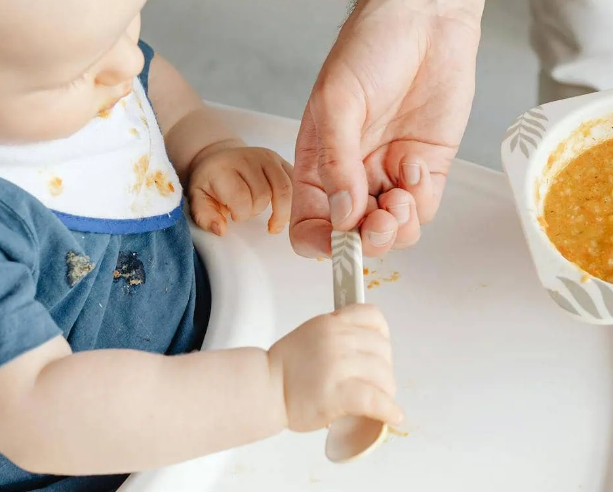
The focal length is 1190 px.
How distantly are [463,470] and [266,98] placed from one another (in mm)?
1274

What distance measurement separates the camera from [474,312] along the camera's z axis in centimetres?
87

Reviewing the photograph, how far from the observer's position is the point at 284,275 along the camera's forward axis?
907 millimetres

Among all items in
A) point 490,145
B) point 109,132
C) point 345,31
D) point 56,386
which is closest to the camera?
point 56,386

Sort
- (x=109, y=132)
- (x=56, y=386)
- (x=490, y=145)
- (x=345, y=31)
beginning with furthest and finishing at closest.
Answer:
1. (x=490, y=145)
2. (x=345, y=31)
3. (x=109, y=132)
4. (x=56, y=386)

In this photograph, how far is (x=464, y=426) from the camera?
2.68ft

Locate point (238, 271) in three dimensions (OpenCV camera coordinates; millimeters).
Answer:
(-51, 19, 892)

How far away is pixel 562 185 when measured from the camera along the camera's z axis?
89cm

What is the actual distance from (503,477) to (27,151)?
0.37m

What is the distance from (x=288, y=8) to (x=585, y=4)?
75 cm

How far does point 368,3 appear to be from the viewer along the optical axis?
102 cm

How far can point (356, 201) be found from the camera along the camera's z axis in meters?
0.84

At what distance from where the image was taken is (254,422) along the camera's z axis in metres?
0.74

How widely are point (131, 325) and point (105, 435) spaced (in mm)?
147

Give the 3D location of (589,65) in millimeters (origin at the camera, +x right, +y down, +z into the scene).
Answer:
(369, -237, 1564)

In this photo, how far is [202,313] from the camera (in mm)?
938

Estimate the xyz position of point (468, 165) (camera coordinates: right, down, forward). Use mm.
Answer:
(130, -65, 963)

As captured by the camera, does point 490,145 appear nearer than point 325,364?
No

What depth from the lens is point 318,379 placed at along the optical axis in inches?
28.2

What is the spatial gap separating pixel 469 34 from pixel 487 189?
169 mm

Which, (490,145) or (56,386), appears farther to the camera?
(490,145)

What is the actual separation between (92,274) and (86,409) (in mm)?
144

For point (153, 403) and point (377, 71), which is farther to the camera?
point (377, 71)
